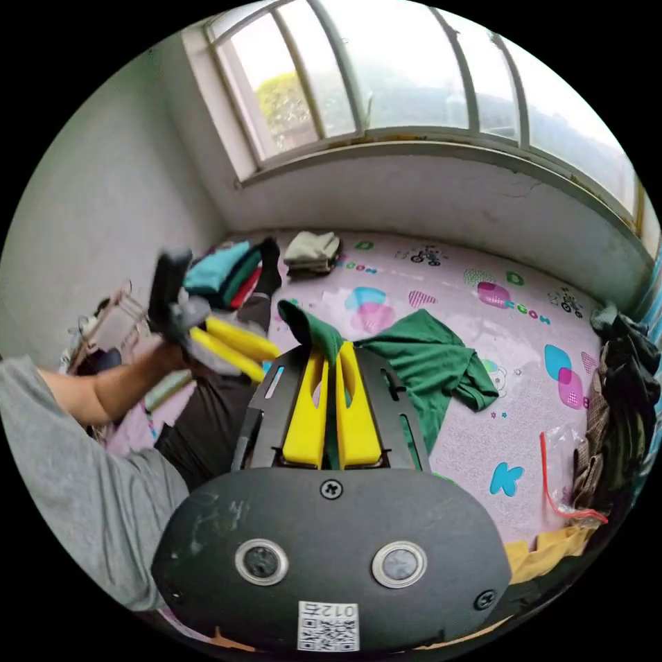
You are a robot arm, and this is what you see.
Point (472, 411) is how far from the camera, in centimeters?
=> about 43.6 cm
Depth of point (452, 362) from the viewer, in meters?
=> about 0.507 m
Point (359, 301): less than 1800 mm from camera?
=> yes
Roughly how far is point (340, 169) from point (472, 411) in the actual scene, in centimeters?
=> about 124.0 cm
